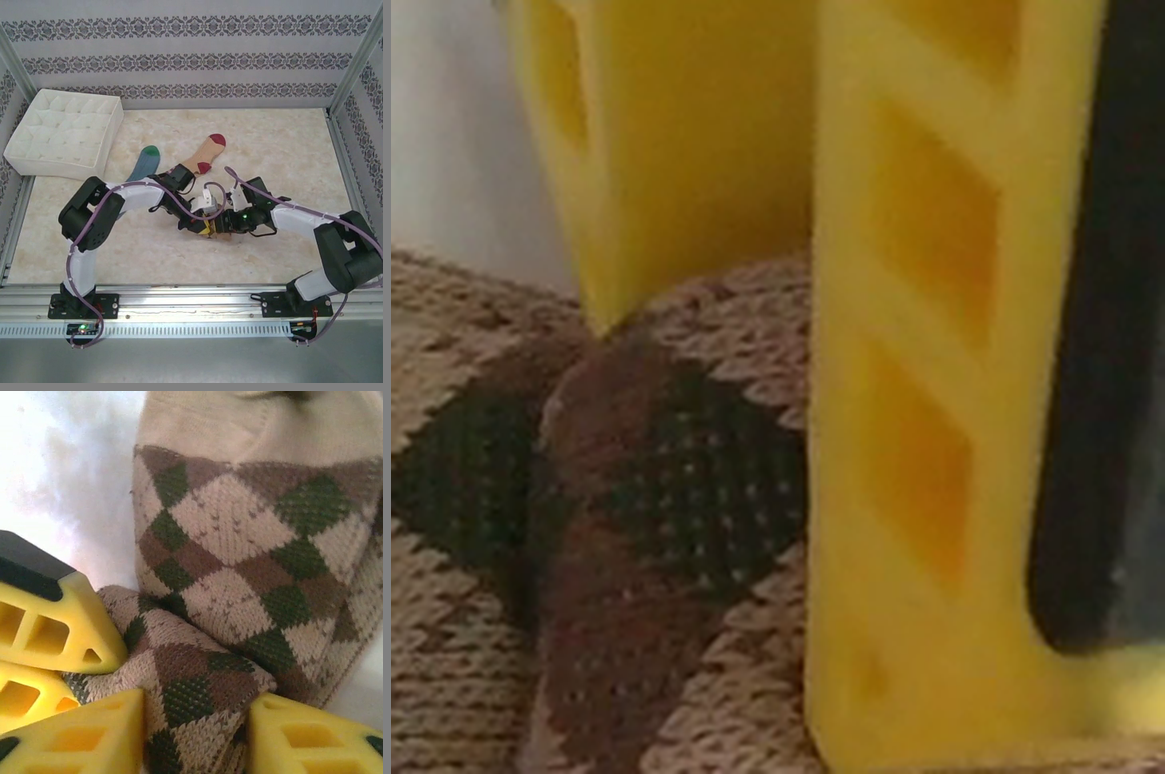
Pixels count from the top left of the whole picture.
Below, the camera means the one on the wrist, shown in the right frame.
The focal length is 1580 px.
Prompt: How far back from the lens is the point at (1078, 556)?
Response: approx. 5.5 centimetres

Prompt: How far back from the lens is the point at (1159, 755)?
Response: approx. 8.4 centimetres

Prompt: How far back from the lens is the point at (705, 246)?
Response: approx. 10.2 centimetres

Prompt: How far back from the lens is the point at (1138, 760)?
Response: approx. 8.4 centimetres

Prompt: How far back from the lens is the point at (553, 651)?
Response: approx. 9.8 centimetres

